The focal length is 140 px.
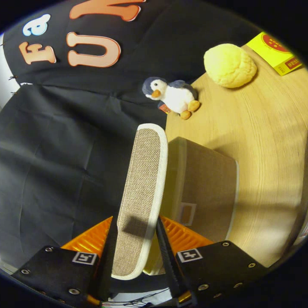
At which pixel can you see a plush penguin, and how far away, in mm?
(172, 96), 474 mm

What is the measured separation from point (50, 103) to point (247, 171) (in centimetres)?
124.2

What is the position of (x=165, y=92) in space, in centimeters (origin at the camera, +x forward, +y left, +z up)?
(47.0, -4.9, 25.7)

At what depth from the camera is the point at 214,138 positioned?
0.386 meters

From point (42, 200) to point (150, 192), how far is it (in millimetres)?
895

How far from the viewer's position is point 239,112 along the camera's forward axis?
1.015 ft

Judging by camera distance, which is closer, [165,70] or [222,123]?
[222,123]

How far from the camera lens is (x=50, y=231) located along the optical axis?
577 mm

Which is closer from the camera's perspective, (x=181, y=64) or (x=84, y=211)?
(x=181, y=64)

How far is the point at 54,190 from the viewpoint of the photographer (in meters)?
0.682

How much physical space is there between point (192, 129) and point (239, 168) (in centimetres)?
27.2

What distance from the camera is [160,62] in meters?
0.548

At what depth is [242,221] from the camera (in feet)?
0.716

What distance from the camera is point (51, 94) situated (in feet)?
2.696

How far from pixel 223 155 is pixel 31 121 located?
1193mm

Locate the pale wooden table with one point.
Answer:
(267, 128)

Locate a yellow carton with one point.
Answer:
(278,53)

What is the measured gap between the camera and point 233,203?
0.786 feet

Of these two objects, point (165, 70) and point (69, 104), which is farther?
point (69, 104)

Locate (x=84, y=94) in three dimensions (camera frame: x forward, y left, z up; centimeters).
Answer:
(86.7, 49.4, 52.1)

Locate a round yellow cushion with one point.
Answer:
(229, 65)
